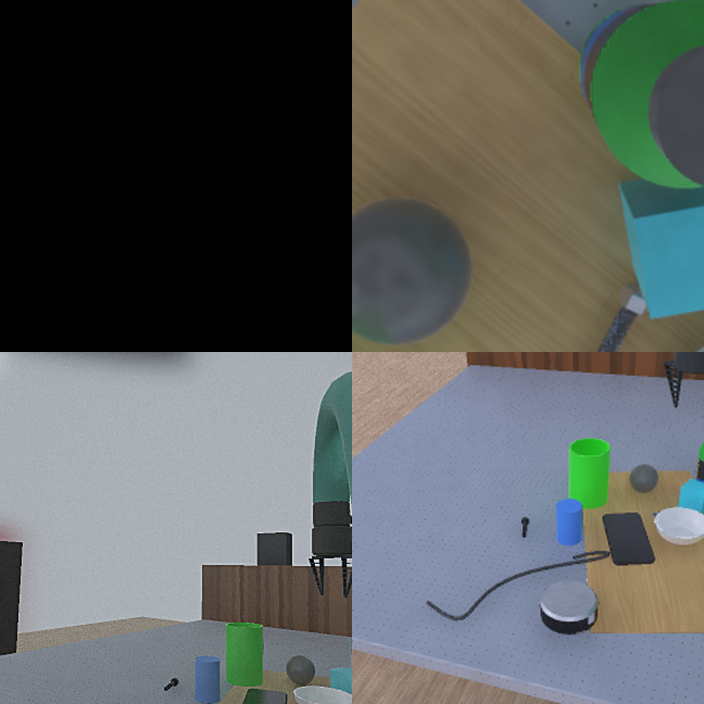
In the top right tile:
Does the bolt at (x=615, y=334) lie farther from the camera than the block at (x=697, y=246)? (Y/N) Y.
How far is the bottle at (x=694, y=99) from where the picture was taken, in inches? Around 5.8 inches.
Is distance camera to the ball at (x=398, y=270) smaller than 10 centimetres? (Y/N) N.
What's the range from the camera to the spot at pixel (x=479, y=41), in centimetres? Around 28.6 centimetres.
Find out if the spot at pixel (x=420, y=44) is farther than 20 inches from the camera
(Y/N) N.
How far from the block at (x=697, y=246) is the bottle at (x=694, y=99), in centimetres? Around 11.0 centimetres.
